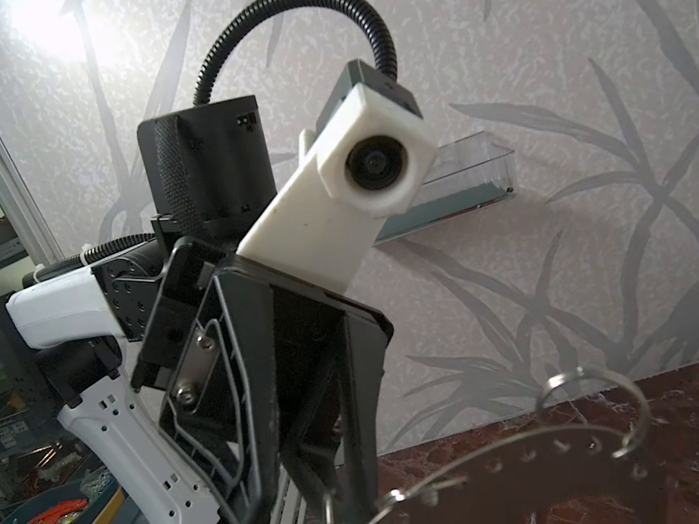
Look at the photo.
Operator: i need the depth for the point at <103, 371>
(in millimetres)
Robot: approx. 437 millimeters
Operator: Which is at a greater distance from the camera, the point at <475, 458> or the point at <678, 107>?
Robot: the point at <678, 107>
Operator: So how far away from us is the point at <376, 499> in this picture (millimetres)?
Robot: approx. 120 millimeters
